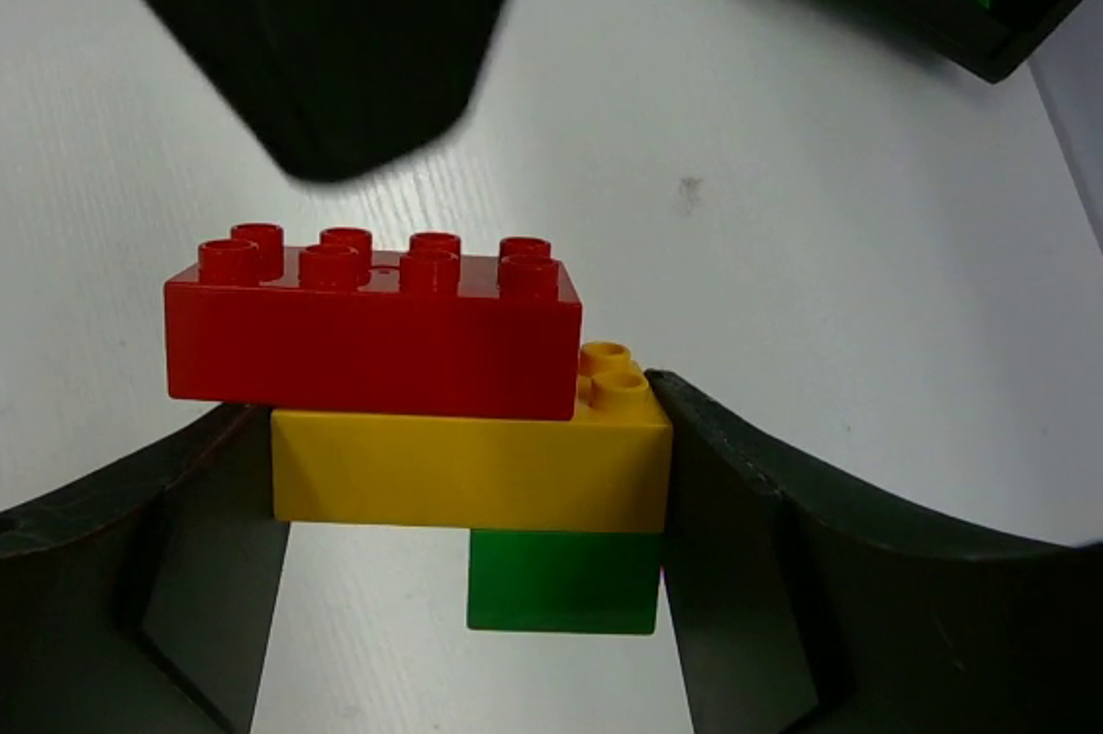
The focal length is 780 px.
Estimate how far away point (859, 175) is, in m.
0.408
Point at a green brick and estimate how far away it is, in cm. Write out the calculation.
Position in the image: (569, 584)
Edges: (468, 580), (656, 585)
Span in the image = √((656 - 468)² + (585 - 580)²) = 188 px
Real span ≈ 3.0 cm
Depth = focal length × real span / span in the image = 780 × 3.0 / 188 = 12.4 cm
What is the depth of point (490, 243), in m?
0.344
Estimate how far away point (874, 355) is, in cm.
39.0
